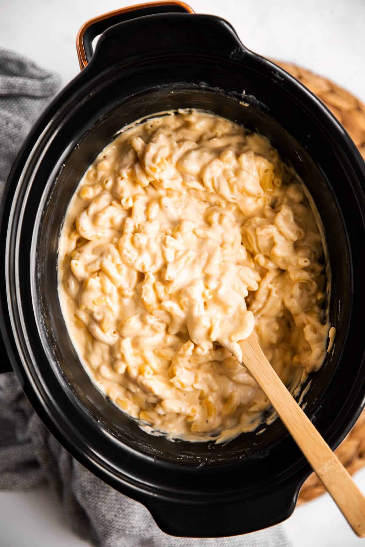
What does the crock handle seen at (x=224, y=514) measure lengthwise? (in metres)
Approximately 0.095 metres.

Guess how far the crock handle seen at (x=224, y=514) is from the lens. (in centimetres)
Somewhere near 50.3 centimetres.

